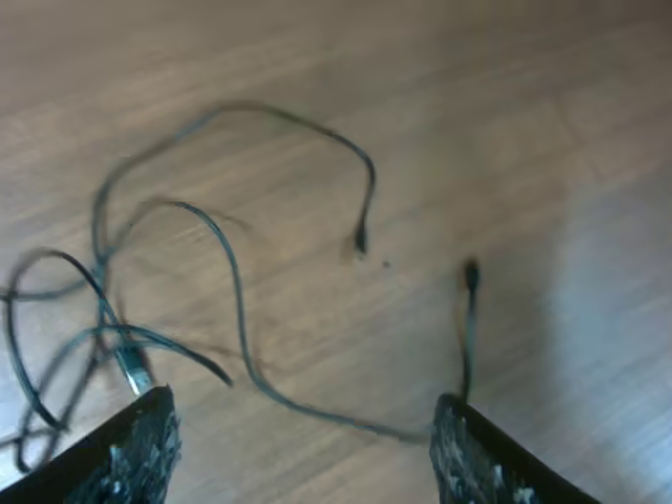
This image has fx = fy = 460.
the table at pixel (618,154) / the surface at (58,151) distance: 465 millimetres
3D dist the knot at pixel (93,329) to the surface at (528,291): 316 millimetres
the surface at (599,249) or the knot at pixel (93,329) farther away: the surface at (599,249)
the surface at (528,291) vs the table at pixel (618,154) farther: the table at pixel (618,154)
